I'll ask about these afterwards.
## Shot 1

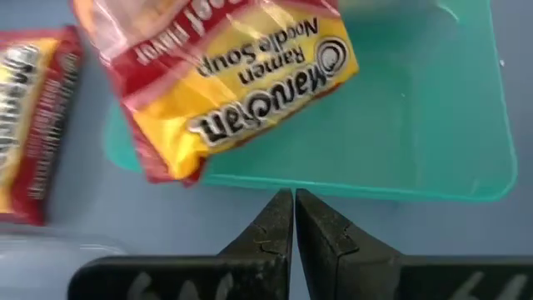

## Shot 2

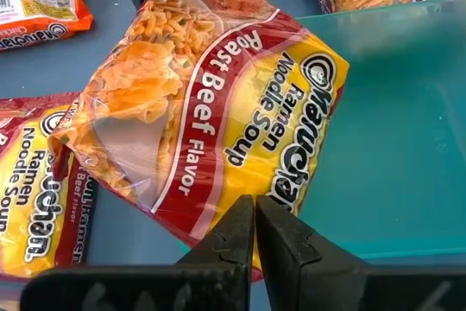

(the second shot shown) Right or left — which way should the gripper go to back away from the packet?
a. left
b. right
b
